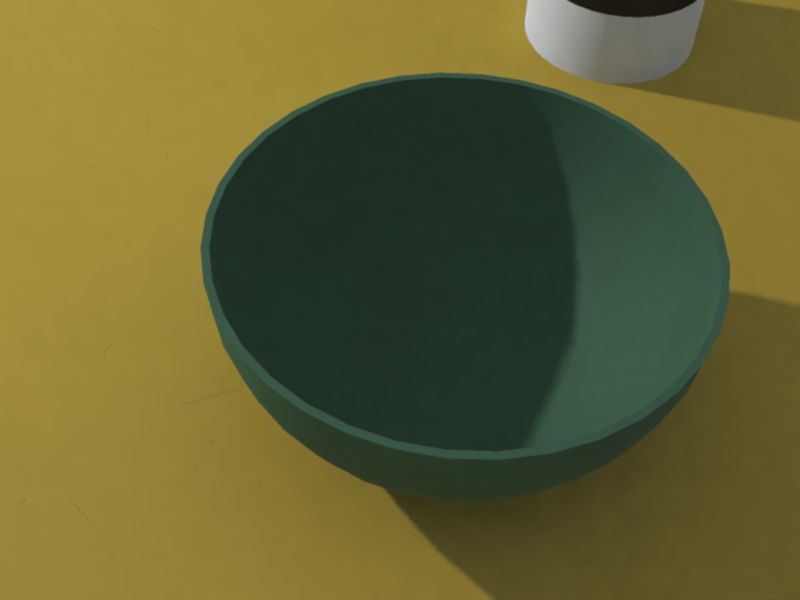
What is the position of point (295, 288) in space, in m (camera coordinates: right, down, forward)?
(-0.041, -0.005, 0.486)

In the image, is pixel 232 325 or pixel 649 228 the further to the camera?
pixel 649 228

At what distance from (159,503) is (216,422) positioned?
4.0 cm

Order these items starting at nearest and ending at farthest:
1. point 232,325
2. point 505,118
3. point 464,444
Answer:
point 232,325 → point 464,444 → point 505,118

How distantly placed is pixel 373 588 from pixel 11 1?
38.6cm

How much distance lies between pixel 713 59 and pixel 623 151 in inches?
7.15

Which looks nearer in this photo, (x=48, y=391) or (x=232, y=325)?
(x=232, y=325)

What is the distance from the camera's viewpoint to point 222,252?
44.4 cm

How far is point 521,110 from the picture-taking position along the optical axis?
0.493 meters

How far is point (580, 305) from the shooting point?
0.497 metres

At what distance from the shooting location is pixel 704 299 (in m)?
0.437

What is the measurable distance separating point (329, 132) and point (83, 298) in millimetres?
125

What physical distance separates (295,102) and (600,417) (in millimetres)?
234

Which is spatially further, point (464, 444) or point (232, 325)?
point (464, 444)

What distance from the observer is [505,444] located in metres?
0.463

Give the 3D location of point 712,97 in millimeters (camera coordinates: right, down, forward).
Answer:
(155, -100, 610)

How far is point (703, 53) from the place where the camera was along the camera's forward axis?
2.076ft

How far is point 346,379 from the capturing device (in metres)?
0.480

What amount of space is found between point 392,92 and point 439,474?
17.5 centimetres

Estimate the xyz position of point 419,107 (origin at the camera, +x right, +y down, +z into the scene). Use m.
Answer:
(0.008, -0.078, 0.495)

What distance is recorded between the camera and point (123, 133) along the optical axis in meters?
0.577

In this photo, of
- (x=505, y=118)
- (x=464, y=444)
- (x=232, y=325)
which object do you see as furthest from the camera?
(x=505, y=118)

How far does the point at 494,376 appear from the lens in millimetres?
485
